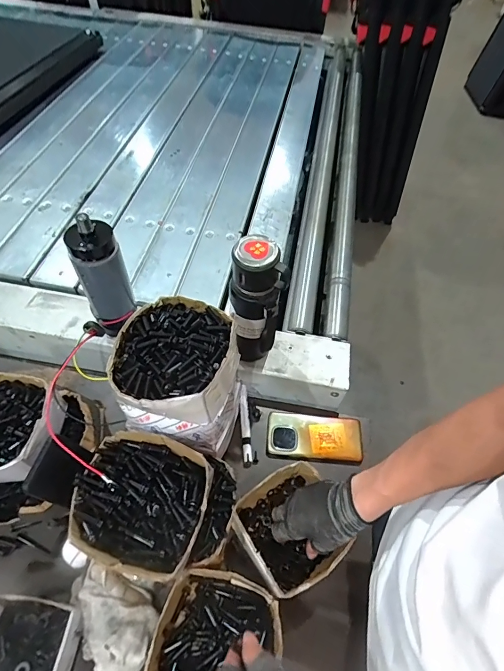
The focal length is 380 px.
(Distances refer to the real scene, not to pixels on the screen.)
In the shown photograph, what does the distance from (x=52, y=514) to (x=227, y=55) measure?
5.042ft

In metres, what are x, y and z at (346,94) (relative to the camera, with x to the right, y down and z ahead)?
(0.320, -0.817, 1.275)

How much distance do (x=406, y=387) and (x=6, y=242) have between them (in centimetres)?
142.2

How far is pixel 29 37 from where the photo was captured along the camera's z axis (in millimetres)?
1264

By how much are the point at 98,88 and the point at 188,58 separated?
0.35 meters

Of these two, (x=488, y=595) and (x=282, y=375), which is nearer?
(x=488, y=595)

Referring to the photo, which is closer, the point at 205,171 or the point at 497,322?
the point at 205,171

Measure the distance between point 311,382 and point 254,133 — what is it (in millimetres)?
788

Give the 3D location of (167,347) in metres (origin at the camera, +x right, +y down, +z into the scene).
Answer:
(-0.104, 0.015, 0.467)

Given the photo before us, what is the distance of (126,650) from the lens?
46.8 cm

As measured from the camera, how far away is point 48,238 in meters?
0.83

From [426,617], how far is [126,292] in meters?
0.58

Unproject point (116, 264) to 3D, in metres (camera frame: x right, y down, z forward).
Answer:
(-0.215, -0.113, 0.599)

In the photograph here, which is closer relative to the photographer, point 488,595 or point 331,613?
point 488,595

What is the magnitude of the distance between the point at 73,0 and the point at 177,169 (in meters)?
1.15

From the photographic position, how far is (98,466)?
0.48 meters

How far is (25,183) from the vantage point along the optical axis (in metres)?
0.92

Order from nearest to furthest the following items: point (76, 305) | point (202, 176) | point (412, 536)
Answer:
point (412, 536) → point (76, 305) → point (202, 176)

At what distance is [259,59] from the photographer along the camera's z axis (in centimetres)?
136.6

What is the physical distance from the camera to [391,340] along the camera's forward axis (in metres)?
1.59

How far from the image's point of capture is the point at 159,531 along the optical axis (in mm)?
470

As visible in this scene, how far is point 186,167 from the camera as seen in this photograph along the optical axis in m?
1.01

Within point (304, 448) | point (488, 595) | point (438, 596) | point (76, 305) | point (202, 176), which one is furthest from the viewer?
point (202, 176)
